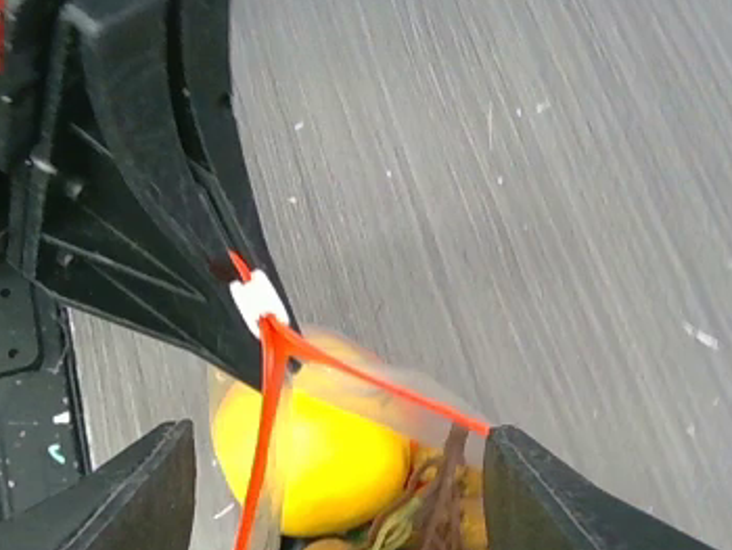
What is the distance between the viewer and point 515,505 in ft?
0.39

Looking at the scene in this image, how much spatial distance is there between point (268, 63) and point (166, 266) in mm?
379

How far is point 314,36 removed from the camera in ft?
1.93

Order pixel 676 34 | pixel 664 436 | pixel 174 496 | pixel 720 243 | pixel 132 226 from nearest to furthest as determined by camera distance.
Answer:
pixel 174 496 → pixel 132 226 → pixel 664 436 → pixel 720 243 → pixel 676 34

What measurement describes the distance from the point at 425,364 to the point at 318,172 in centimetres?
14.7

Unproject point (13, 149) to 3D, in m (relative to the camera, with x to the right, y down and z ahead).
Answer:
(-0.083, -0.029, 0.193)

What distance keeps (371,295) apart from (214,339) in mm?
276

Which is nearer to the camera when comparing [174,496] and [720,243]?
[174,496]

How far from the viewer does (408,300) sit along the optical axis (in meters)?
0.51

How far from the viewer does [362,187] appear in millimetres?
540

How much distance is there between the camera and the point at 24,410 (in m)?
0.47

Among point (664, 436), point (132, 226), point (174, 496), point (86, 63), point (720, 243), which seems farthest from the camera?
point (720, 243)

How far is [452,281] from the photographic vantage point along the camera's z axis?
0.51 metres

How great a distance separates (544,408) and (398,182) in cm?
17.3

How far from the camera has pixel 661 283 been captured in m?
0.52

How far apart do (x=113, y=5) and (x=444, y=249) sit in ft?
1.20

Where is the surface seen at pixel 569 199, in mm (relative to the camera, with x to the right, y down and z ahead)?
(132, -48, 542)

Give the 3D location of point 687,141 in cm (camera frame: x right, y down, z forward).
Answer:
(21.6, -8.9, 56.4)

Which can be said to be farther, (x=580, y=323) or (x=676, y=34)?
(x=676, y=34)

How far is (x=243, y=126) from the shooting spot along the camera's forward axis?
0.56 m

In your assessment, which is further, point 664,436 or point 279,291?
point 664,436

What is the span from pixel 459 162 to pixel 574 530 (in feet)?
1.55

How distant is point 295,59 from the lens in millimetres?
580
